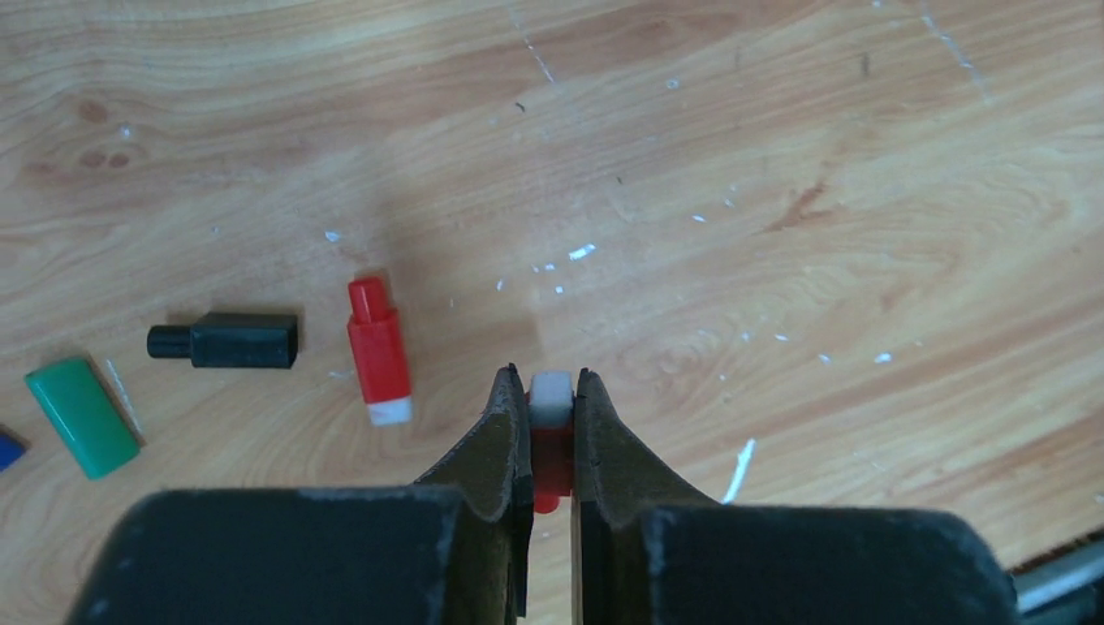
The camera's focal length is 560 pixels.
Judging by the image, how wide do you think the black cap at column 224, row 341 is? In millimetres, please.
14
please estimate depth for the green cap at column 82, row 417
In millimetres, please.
141
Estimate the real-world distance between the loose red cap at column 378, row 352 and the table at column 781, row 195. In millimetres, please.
132
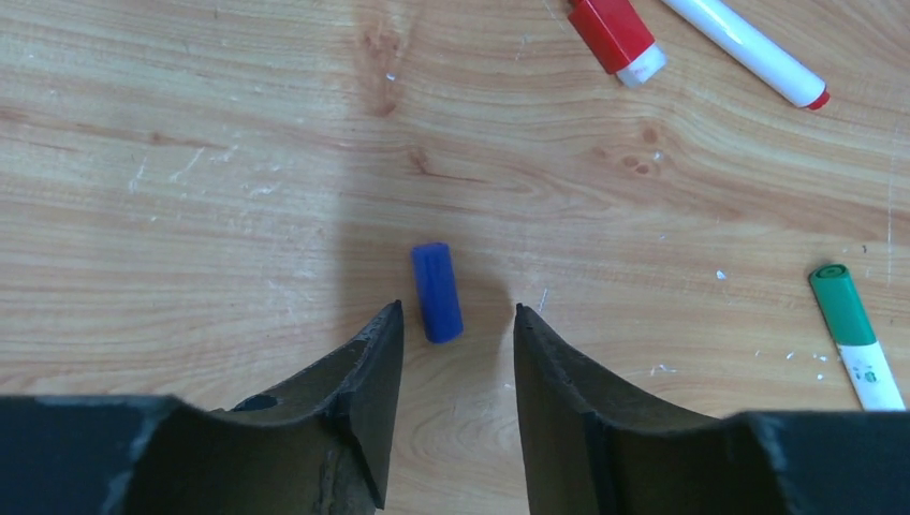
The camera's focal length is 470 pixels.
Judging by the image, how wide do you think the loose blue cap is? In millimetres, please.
13
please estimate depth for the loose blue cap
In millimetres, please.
146
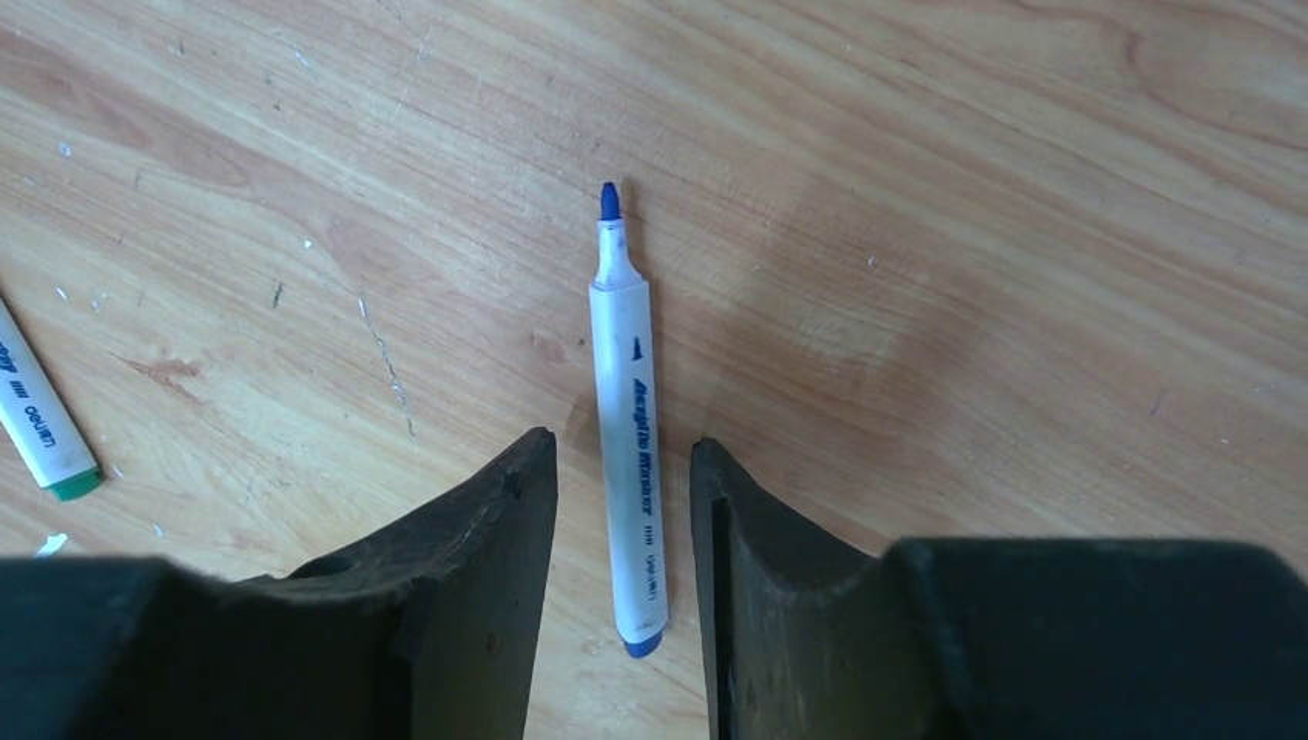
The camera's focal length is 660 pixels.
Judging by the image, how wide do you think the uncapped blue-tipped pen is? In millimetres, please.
13
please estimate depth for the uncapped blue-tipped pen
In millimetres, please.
148
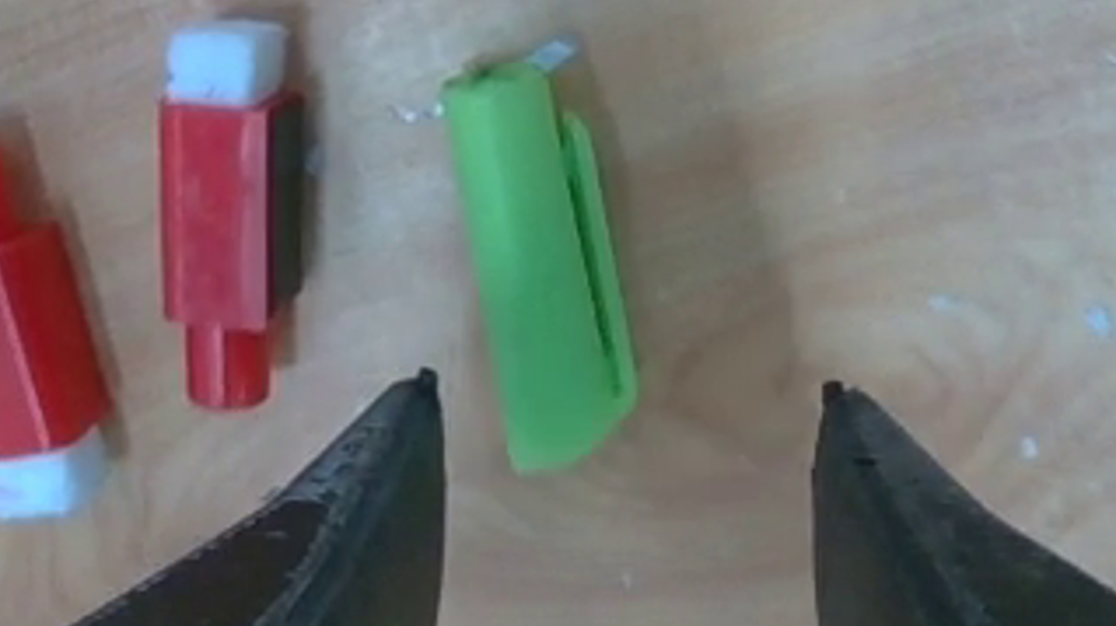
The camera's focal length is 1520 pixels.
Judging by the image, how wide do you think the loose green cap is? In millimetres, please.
15
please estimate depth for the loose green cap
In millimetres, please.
155
